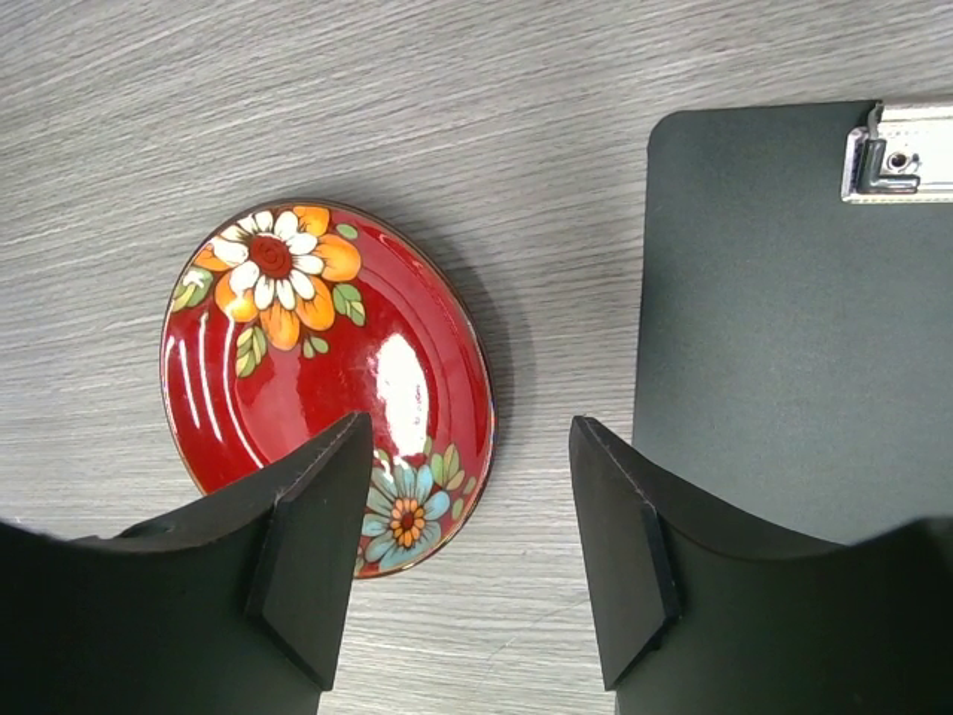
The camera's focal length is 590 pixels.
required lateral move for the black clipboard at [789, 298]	right
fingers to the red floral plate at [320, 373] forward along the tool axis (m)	0.069
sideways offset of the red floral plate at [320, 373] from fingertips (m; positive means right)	-0.064
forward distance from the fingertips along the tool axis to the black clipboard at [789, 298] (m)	0.055
